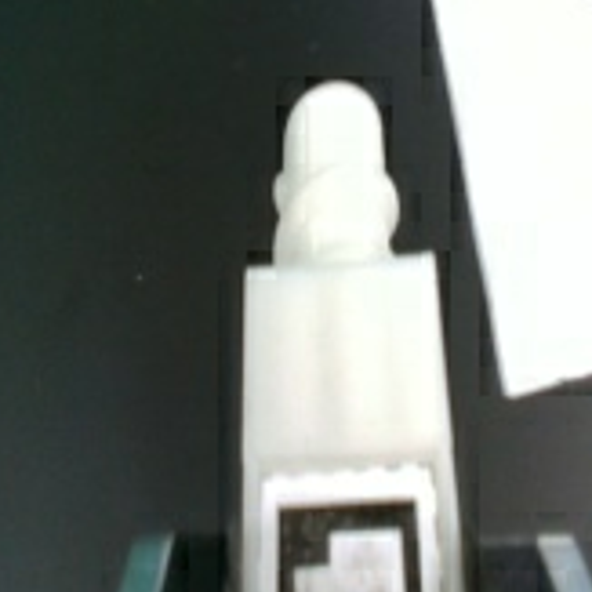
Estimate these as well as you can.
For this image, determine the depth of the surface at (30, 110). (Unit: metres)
Depth: 0.198 metres.
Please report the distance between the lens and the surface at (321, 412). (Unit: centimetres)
Its depth is about 7.9 centimetres.
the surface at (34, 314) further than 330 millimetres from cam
Nope.
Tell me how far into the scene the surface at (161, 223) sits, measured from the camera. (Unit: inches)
It's 7.2 inches away.
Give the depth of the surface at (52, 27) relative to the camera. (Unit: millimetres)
Somewhere near 207 millimetres.
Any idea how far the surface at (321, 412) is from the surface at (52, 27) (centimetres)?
It's about 16.9 centimetres.
